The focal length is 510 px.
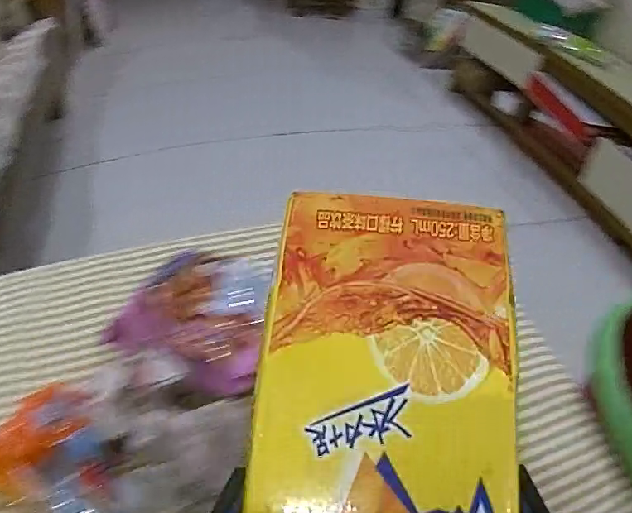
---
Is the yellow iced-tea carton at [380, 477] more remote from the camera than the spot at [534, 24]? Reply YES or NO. NO
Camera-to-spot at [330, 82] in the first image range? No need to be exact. It's roughly 202 cm from the lens.
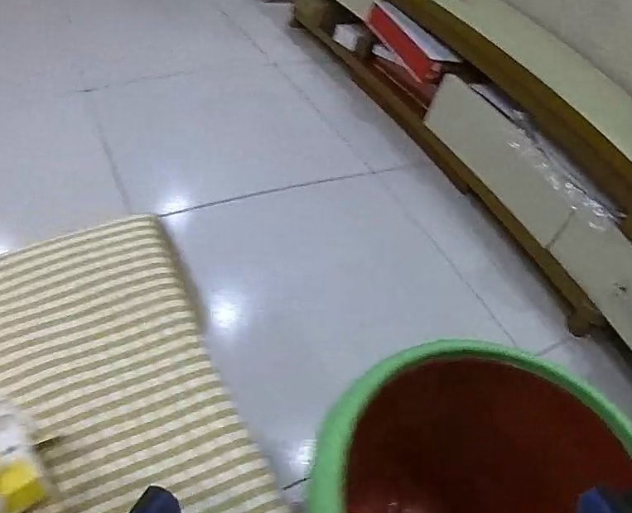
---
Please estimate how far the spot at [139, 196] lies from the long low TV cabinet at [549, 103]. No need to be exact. It comes to 90 cm.
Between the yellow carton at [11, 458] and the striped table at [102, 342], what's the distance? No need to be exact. It's about 11 cm.
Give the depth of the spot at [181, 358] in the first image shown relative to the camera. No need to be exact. Roughly 29 cm from the viewpoint.
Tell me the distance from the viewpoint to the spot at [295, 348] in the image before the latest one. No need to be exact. The spot at [295, 348] in the image before the latest one sits about 11 cm away.
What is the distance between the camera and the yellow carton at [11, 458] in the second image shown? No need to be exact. The camera is 21 cm from the yellow carton at [11, 458] in the second image shown.
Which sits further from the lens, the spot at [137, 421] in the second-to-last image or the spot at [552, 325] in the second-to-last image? It would be the spot at [552, 325] in the second-to-last image.
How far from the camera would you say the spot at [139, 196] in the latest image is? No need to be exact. That's 106 cm.
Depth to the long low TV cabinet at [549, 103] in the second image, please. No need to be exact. The depth is 99 cm.
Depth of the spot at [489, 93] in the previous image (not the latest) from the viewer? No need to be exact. I'd say 182 cm.
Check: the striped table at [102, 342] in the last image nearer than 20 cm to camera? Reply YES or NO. NO
